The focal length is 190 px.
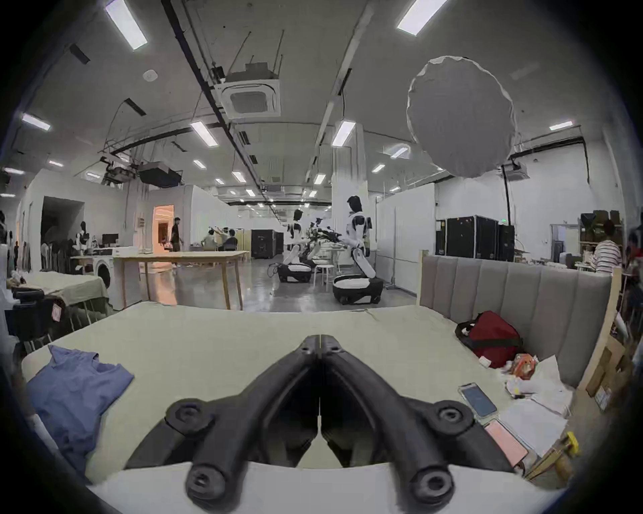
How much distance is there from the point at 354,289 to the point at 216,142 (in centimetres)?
470.9

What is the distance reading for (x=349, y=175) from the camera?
592.9cm

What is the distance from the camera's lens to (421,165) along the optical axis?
7286mm

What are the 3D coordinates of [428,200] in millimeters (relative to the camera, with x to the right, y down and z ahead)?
(1590, -849, 2468)

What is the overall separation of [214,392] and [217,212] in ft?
27.607

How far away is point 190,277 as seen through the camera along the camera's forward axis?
425.8cm

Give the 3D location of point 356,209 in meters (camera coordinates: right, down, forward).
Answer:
(0.497, -0.681, 2.656)

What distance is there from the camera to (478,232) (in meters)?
3.007

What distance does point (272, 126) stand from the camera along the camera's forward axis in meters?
5.499

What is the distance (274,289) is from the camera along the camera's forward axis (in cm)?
351.2

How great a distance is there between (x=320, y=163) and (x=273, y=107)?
4602 mm

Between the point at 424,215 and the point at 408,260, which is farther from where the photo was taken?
the point at 408,260

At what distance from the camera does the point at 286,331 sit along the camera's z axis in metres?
0.850

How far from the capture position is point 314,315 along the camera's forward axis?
1078 millimetres

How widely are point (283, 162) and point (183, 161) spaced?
178.04 inches

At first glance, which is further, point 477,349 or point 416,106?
point 416,106

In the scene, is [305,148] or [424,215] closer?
[424,215]

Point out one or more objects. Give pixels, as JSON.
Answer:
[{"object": "small orange packet", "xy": [522, 363]}]
